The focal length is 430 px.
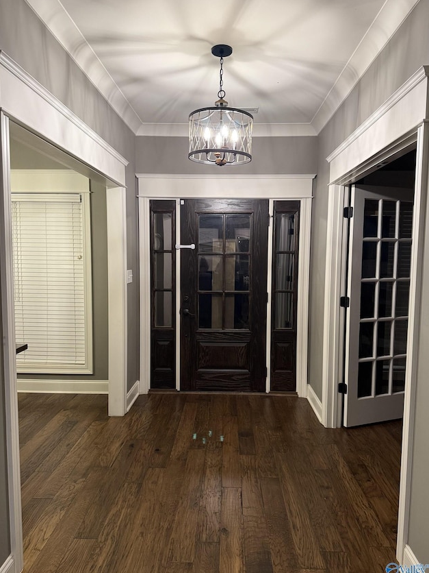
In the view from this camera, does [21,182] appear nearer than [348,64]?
No

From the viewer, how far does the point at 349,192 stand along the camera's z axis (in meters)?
3.41

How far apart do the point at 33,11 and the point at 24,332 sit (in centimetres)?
319

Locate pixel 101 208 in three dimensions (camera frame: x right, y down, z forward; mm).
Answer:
(-1123, -779, 4258)

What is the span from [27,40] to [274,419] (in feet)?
10.6

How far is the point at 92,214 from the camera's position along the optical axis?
4.27 metres

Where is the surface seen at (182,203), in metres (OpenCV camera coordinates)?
(-0.33, -0.83, 4.33)

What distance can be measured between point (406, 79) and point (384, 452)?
8.12 feet

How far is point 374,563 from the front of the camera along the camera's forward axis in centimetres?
201

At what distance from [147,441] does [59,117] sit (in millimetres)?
2364

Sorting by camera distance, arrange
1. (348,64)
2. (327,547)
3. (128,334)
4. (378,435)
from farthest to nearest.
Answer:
(128,334), (378,435), (348,64), (327,547)

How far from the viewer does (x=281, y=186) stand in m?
4.26

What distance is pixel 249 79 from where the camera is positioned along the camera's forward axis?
305 cm

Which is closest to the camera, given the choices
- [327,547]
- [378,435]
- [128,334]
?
[327,547]

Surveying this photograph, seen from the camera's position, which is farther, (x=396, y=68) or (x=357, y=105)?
(x=357, y=105)

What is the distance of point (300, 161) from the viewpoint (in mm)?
4240

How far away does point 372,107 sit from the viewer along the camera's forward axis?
8.36ft

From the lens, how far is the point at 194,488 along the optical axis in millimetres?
2665

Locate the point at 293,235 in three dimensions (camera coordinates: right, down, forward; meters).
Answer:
(0.80, -0.52, 4.34)

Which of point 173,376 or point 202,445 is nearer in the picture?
point 202,445

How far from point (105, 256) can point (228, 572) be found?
10.1 ft

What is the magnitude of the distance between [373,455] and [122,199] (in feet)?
9.46

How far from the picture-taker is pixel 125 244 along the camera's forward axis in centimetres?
386
